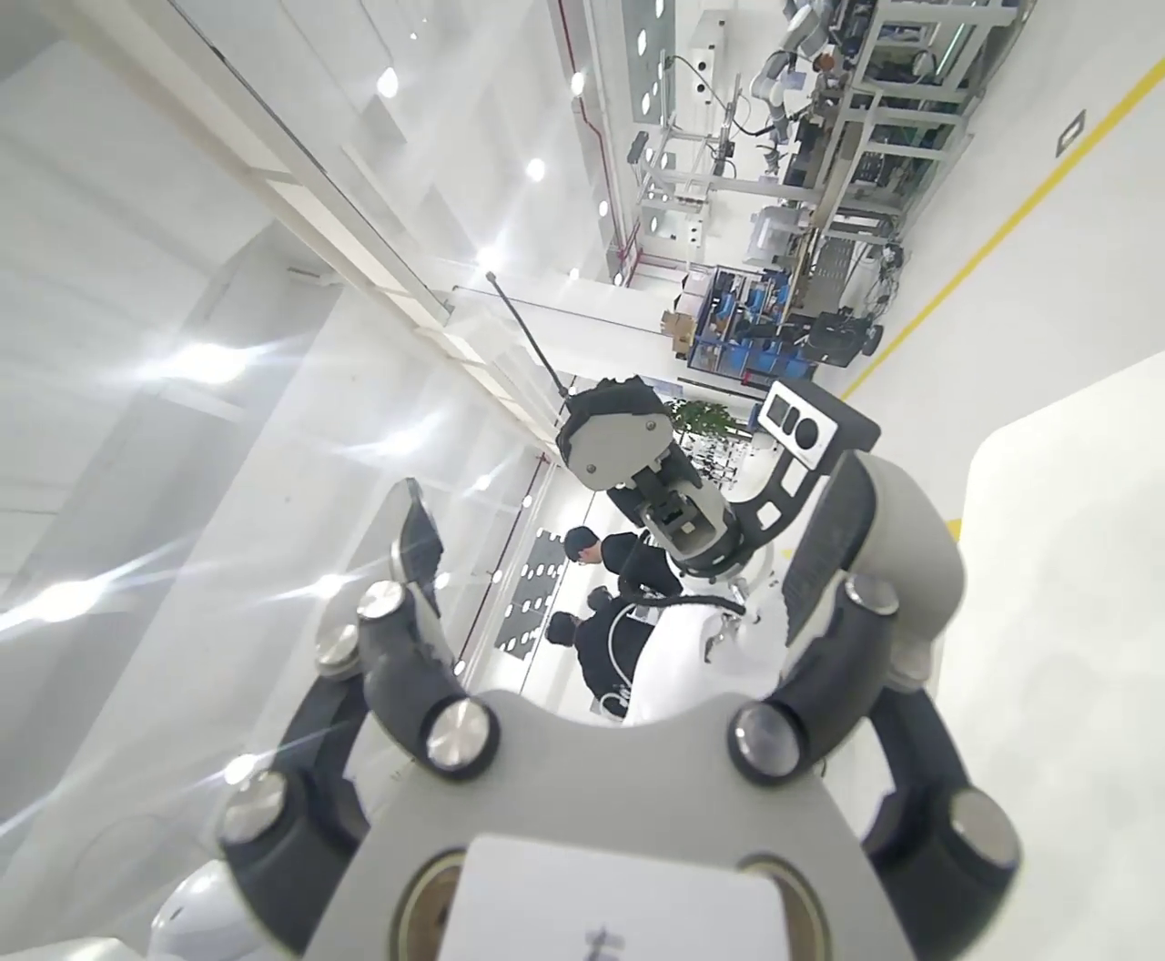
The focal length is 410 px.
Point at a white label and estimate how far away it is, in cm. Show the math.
Location: (528, 899)
Endpoints: (455, 898), (780, 898)
Size in pixels = 780 - 455 = 325 px
Physical size ~ 3.6 cm
Depth = focal length * physical size / size in pixels = 410 * 3.6 / 325 = 4.5 cm
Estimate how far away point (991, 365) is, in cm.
172.6
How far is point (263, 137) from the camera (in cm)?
348.1
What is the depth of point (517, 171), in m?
5.842
